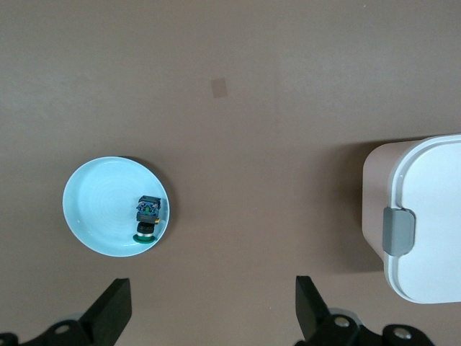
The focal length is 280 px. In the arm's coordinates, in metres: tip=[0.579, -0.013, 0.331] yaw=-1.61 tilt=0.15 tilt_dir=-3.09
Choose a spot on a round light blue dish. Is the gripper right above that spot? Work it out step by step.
Round light blue dish: pixel (103, 191)
Spot straight below the gripper: (224, 167)
Offset right in the image ≈ -0.217 m
Offset up in the image ≈ -0.039 m
Image right, in the arm's axes = (cos(yaw), sin(yaw)) = (cos(-1.61), sin(-1.61)) = (-0.039, -0.999)
Image up, in the arm's axes = (-sin(yaw), cos(yaw)) = (0.999, -0.039)
Move = offset right × image right + offset up × image up = -0.217 × (-0.039, -0.999) + (-0.039) × (0.999, -0.039) = (-0.030, 0.218) m
Goal = tip + move = (0.579, -0.013) + (-0.030, 0.218) = (0.549, 0.205) m
Length of the move = √((-0.030)² + 0.218²) = 0.220 m
Lined up (within 0.02 m)? 0.220 ≥ 0.02, so no
